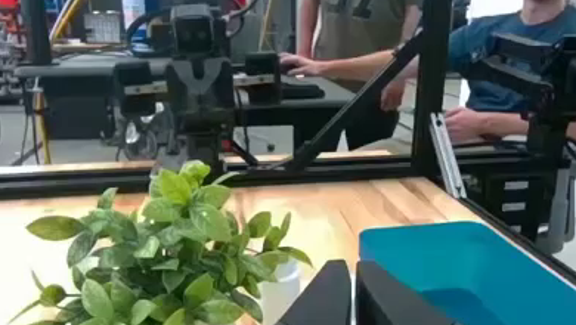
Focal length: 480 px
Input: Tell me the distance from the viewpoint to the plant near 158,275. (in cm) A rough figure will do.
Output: Around 27cm.
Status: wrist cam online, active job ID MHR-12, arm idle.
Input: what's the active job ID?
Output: The active job ID is MHR-12.
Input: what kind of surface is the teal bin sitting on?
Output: light wood tabletop
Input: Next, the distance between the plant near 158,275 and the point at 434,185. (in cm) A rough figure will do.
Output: Close to 59cm.
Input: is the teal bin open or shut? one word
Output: Open
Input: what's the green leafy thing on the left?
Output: It's a bushy plant.
